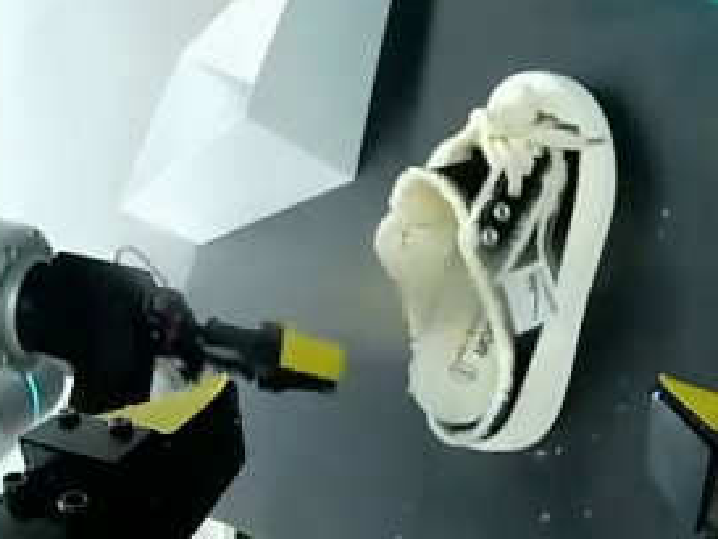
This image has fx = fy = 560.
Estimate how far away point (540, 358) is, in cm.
29.6
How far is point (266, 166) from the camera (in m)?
0.561
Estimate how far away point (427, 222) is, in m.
0.339
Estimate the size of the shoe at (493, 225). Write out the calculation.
Actual size ≈ 24.0 cm
Endpoints: (438, 436), (533, 72)
Size in pixels = √((533 - 438)² + (436 - 72)²) = 376 px
